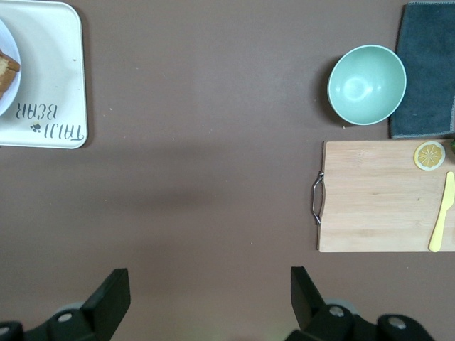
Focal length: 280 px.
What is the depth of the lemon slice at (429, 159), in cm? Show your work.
True size ≈ 5.6 cm
Edge pixels: (429, 141), (429, 170)
Apparent size = 170 - 141 = 29 px
Distance from the camera = focal length · true size / apparent size = 280 · 5.6 / 29 = 54.1 cm
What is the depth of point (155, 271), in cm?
61.1
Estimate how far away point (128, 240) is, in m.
0.596
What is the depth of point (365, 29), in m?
0.501
